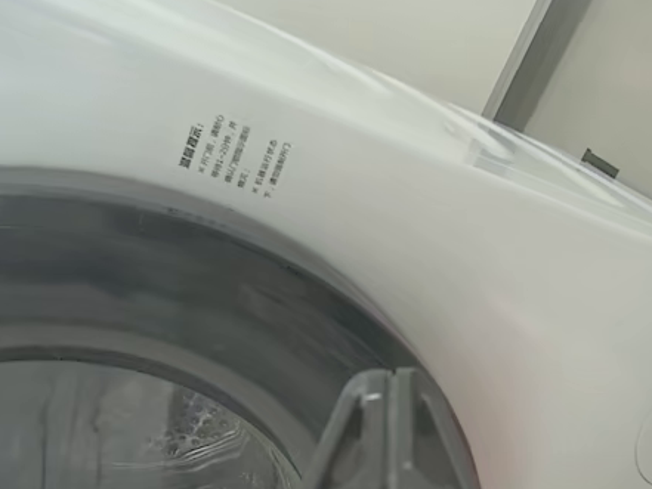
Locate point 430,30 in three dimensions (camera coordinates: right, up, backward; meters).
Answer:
(0.138, 0.272, -0.990)

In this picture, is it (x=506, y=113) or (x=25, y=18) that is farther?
(x=506, y=113)

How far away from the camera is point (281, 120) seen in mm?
377

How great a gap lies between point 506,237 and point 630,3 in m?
0.710

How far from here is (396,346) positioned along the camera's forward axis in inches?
15.51

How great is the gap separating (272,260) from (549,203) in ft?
0.530

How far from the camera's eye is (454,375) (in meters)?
0.435

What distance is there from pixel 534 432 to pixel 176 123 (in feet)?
0.944

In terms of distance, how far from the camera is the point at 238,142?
0.377 m

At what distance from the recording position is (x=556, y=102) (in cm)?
109.5

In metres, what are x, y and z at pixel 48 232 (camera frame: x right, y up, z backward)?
(-0.125, 0.004, -0.355)

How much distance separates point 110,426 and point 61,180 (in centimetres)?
16.9

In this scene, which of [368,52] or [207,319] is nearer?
[207,319]

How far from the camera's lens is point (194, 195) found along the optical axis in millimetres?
380

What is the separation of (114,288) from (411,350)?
156mm

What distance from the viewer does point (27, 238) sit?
35.6 cm

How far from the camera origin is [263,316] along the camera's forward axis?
383 millimetres

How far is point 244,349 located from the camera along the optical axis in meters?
0.392

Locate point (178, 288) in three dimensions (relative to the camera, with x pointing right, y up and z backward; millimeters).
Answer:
(-72, -23, -375)

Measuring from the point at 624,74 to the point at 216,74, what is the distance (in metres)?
0.722
